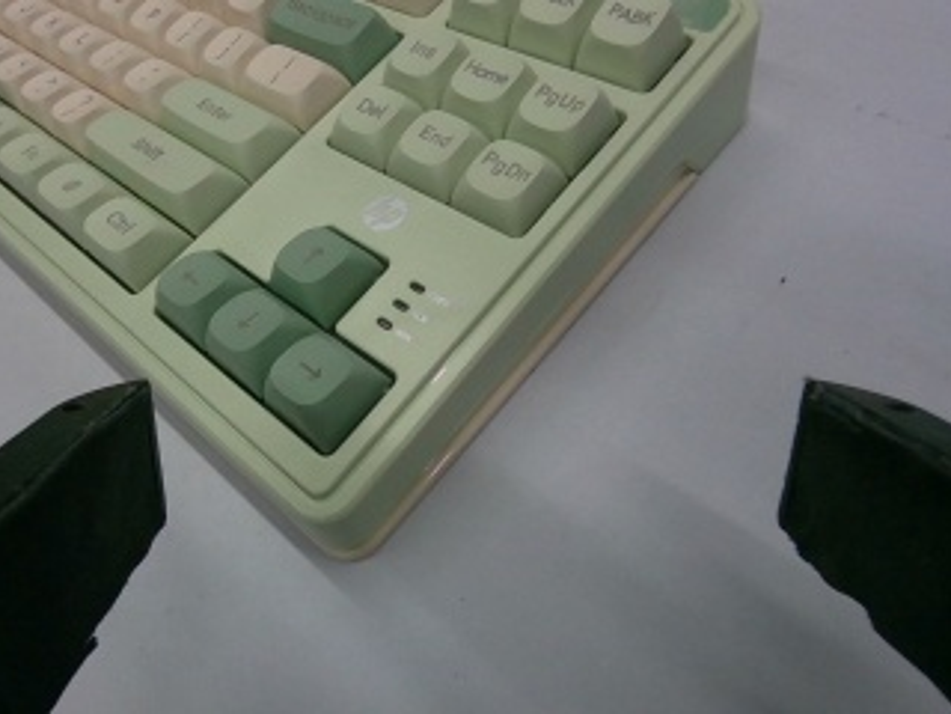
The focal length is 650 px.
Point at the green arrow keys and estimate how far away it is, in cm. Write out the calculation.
Location: (271, 325)
Endpoints: (227, 367), (281, 304)
Apparent size = √((281 - 227)² + (367 - 304)²) = 83 px
Physical size ≈ 1.6 cm
Depth = focal length · physical size / apparent size = 650 · 1.6 / 83 = 12.5 cm
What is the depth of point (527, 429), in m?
0.134
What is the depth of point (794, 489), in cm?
8.3
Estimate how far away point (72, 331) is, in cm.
17.1
